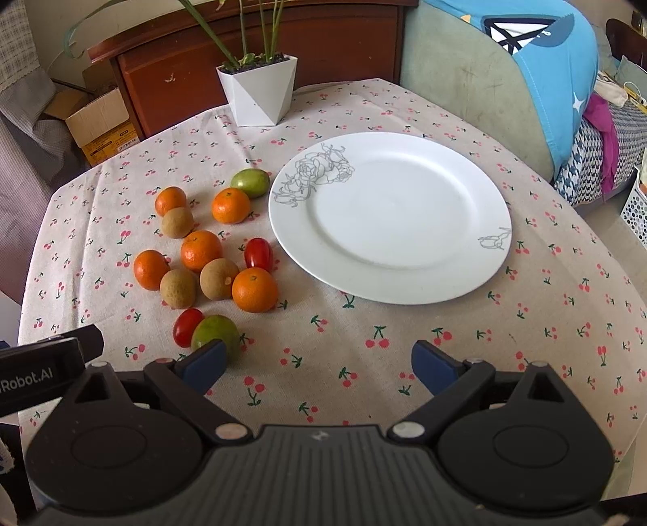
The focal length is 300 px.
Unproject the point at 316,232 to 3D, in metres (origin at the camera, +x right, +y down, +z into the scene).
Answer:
(-0.003, -0.030, 0.227)

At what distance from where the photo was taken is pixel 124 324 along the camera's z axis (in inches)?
7.57

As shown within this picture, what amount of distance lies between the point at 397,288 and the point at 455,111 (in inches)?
14.80

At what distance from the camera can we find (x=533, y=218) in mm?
236

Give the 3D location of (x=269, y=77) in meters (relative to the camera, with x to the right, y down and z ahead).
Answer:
(-0.060, -0.230, 0.298)

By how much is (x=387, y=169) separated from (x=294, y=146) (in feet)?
0.360

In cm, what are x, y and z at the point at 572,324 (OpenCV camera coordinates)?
(20.2, 4.2, 17.5)

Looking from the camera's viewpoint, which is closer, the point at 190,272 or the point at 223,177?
the point at 190,272

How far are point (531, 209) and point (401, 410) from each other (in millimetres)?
234

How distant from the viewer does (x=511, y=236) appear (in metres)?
0.225

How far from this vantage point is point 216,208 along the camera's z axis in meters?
0.236

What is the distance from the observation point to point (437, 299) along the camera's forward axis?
181mm

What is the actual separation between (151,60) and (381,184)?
343 millimetres

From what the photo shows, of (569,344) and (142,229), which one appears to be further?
(142,229)

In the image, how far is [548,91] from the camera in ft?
0.755

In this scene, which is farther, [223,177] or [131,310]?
[223,177]

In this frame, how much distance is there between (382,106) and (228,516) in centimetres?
44.3

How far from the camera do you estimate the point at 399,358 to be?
0.175 m

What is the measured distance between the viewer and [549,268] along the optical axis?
0.204 metres

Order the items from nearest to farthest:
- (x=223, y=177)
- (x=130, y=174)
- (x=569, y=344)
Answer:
(x=569, y=344) < (x=223, y=177) < (x=130, y=174)

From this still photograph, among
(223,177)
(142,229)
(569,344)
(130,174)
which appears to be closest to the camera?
(569,344)

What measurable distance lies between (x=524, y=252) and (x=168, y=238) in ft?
1.020

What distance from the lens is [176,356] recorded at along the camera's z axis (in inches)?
7.05
